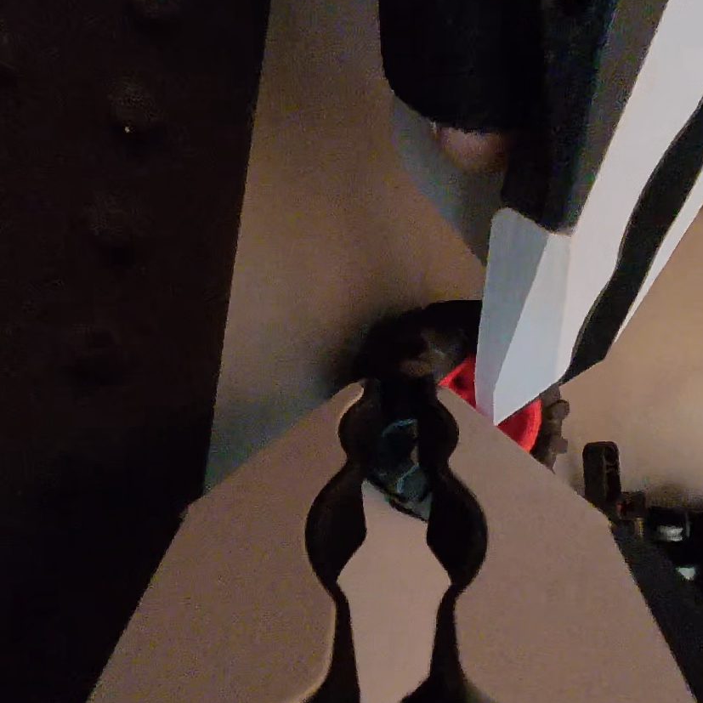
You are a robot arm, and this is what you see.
The estimated depth of pixel <414, 300> from the camera is 184 mm.
The camera is separated from pixel <694, 252> by 262 mm.
Pixel <212, 98> and pixel <635, 452> differ in depth, and the closer of them is pixel <212, 98>.
For pixel <183, 390> versus pixel <228, 543>, the deeper object is pixel <183, 390>.
